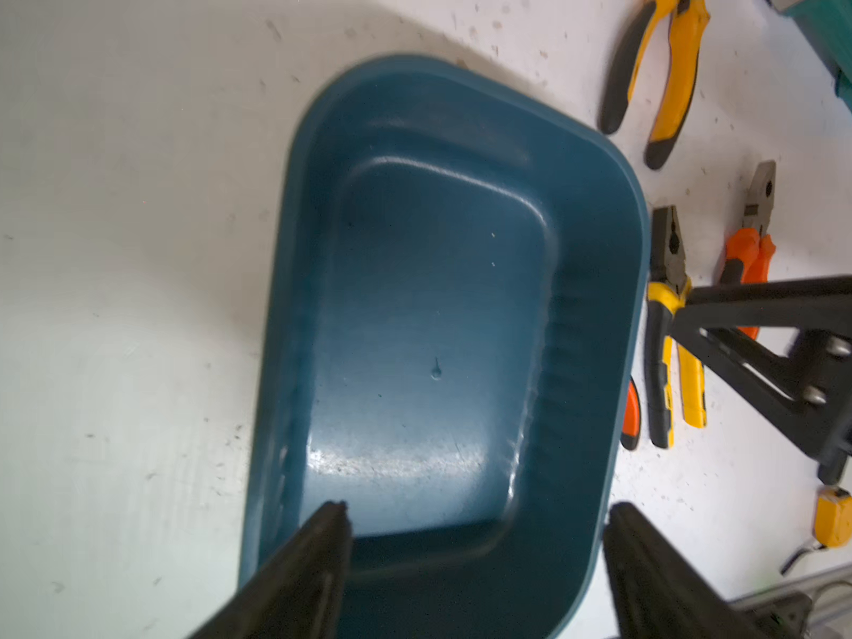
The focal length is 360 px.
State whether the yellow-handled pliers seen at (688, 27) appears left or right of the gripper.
Should be right.
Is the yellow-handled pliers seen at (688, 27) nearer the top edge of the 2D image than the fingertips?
Yes.
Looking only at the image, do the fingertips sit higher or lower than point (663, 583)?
The fingertips are higher in the image.
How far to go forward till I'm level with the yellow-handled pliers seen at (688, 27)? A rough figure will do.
24 cm along the approach axis.
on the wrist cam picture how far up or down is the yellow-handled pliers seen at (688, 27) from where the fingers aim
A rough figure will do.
Estimate: 14 cm up.
